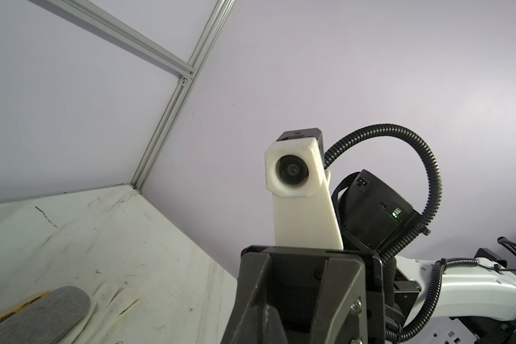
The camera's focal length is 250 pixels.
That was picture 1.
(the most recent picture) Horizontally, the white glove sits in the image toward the left.
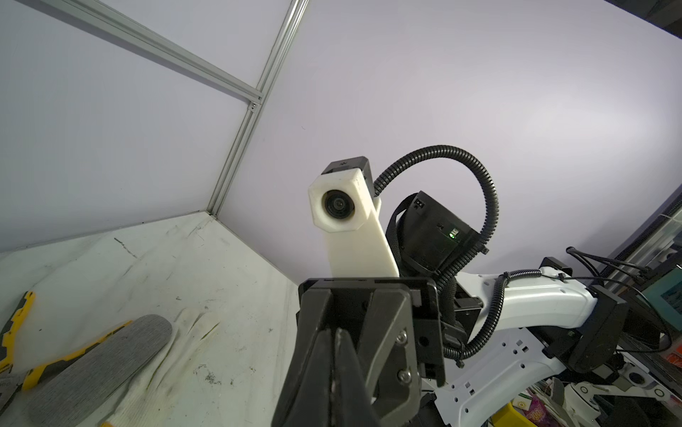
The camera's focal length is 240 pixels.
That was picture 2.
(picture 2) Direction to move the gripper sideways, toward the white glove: left.
